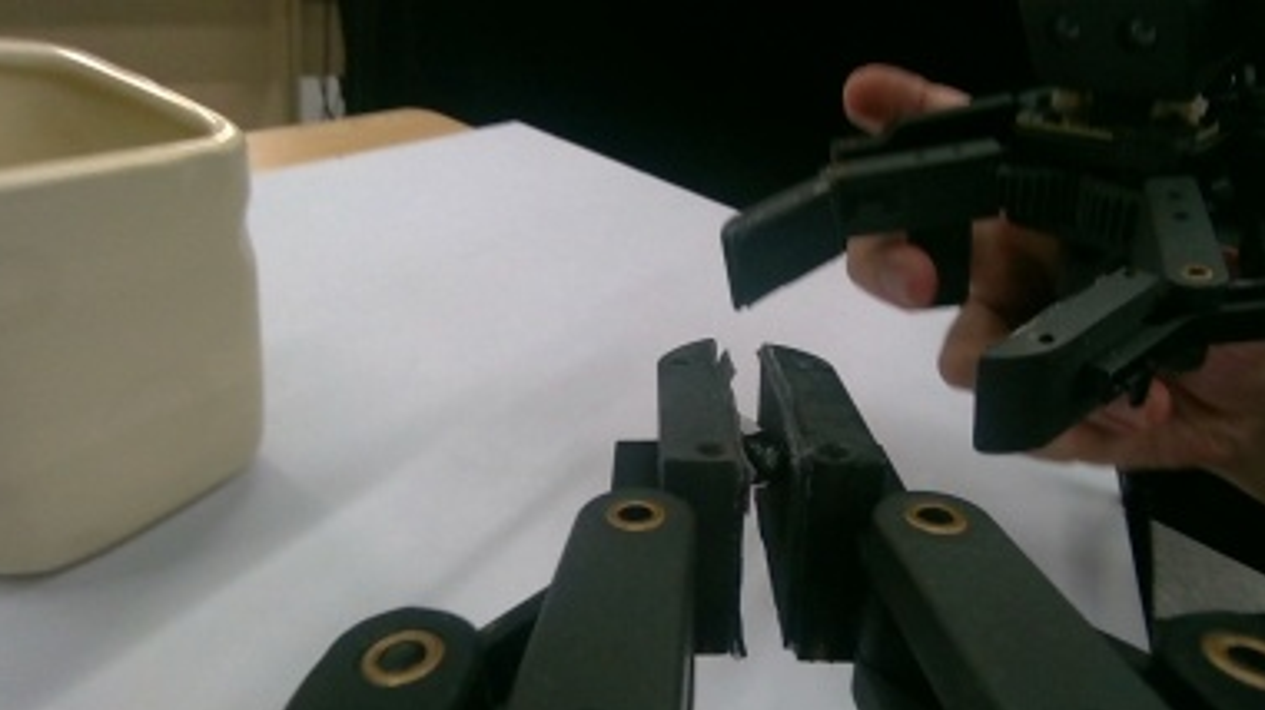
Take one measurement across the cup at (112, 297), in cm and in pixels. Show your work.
Real span: about 12.7 cm
Edges: (112, 68), (112, 542)
Span in pixels = 542 - 68 = 474 px
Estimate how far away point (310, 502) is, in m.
0.231
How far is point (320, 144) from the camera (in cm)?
52.3
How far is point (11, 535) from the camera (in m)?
0.171
